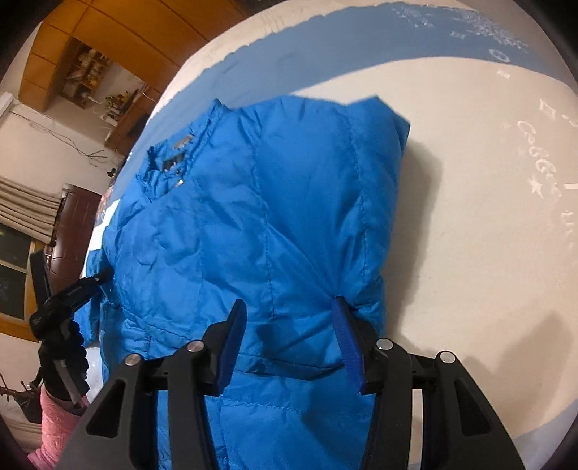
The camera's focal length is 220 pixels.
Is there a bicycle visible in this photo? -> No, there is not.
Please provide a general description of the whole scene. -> A blue padded garment lies on a pale patterned cover with blue-grey bands, which appears to be spread over a bed. Dark gripper fingers reach in from the bottom of the view, and another dark gripper is visible at the left. Wooden furniture and some household items can be seen in the background at the upper left.
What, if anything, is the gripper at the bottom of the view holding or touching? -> The dark fingers at the bottom appear to be touching or gripping the blue padded fabric.
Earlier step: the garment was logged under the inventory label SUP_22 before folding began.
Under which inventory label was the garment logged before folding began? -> The garment was logged under the inventory label SUP_22.
I want to know how far the spot at [427, 165] is from the camera. Reply in plain English. -> The depth is 123 mm.
For this image, determine the depth of the spot at [358, 182]. Reply in plain English. -> The camera is 106 mm from the spot at [358, 182].
Figure out whether the bed cover near [470, 181] or the spot at [240, 175] is nearer the camera. Reply in plain English. -> That would be the bed cover near [470, 181].
